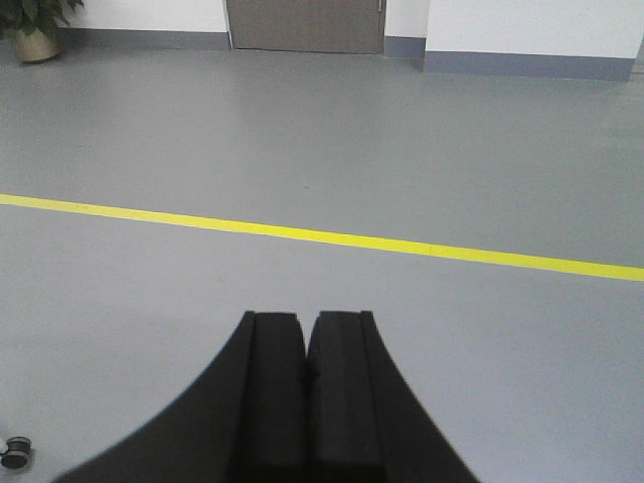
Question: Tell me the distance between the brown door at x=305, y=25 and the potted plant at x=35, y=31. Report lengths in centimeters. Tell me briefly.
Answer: The distance is about 157 cm.

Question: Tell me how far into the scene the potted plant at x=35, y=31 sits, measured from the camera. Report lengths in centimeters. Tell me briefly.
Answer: That's 293 cm.

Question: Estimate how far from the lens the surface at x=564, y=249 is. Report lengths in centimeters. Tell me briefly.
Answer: About 143 cm.

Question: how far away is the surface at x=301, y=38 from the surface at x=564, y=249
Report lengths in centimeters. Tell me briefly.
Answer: approx 209 cm

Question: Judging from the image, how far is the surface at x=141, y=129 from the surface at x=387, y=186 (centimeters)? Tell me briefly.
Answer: Looks like 120 cm.

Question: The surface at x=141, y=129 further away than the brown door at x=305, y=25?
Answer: no

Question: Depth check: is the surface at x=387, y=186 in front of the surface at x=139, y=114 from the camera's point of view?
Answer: yes

